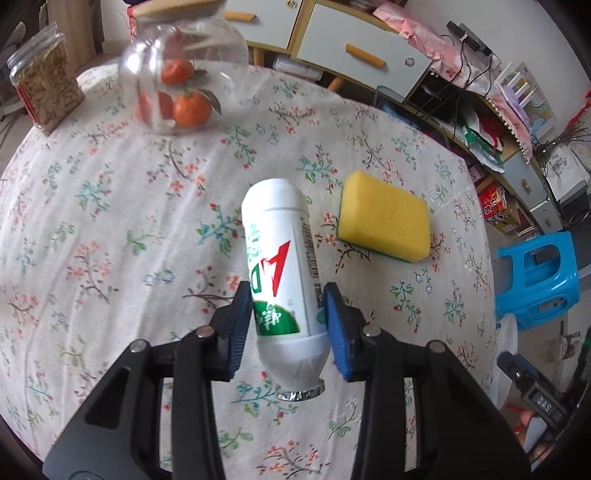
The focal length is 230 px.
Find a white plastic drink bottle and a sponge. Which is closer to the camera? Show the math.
White plastic drink bottle: pixel (294, 344), depth ≈ 9.0 cm
Sponge: pixel (380, 217), depth ≈ 17.2 cm
Depths: 9.0 < 17.2
Closer: white plastic drink bottle
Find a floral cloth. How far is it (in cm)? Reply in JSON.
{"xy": [122, 234], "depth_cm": 14.2}
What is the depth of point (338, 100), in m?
0.263
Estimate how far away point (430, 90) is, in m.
0.511
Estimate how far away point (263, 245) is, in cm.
10.8
